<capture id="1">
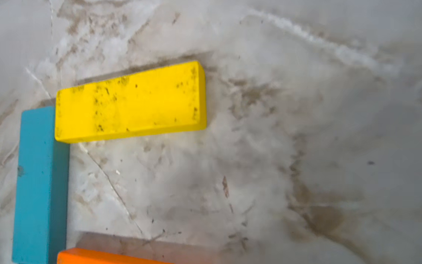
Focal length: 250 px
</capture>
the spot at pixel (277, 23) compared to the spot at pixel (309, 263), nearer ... the spot at pixel (309, 263)
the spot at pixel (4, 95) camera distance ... 167 mm
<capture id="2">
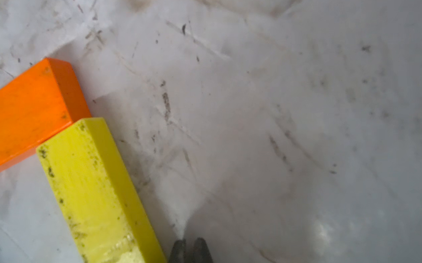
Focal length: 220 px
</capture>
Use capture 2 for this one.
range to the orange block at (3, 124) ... 91 mm
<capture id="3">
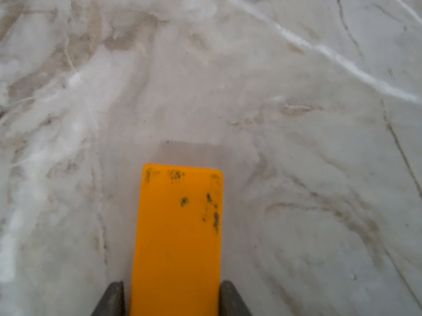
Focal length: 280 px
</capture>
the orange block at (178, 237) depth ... 88 mm
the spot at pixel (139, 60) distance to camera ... 119 mm
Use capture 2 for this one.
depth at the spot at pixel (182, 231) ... 98 mm
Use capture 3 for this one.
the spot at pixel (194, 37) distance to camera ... 126 mm
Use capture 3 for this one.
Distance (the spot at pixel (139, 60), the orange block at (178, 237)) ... 74 mm
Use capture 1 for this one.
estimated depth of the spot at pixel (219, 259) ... 119 mm
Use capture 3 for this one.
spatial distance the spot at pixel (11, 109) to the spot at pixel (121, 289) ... 80 mm
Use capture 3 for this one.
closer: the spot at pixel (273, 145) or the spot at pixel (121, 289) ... the spot at pixel (121, 289)
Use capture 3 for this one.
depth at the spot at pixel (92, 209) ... 102 mm
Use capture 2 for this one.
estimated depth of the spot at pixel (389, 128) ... 84 mm
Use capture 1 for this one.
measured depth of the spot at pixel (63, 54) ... 161 mm
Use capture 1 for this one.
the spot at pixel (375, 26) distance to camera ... 128 mm
